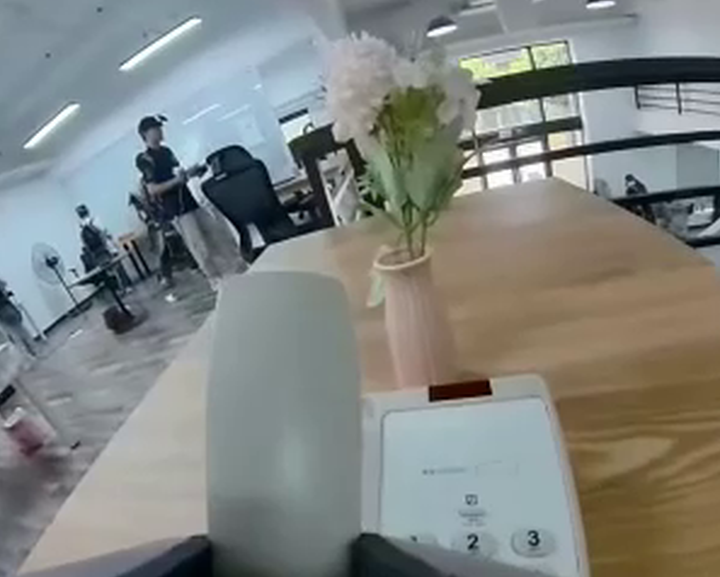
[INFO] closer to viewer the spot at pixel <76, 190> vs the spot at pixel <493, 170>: spot at pixel <493, 170>
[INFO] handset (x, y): <284, 454>
